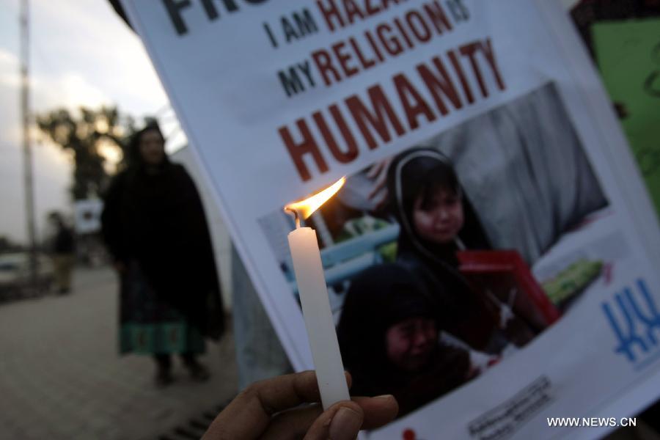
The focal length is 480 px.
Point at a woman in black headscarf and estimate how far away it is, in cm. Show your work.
Location: (160, 258)
Opposite edges: (141, 130), (171, 379)
Size in the image = sqrt((171 - 141)^2 + (379 - 130)^2) = 251 px
Actual size ≈ 158.0 cm
Distance = focal length * actual size / size in the image = 480 * 158.0 / 251 = 302.2 cm
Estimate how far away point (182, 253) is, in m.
2.97
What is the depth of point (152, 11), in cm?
160.6
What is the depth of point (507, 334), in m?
1.65
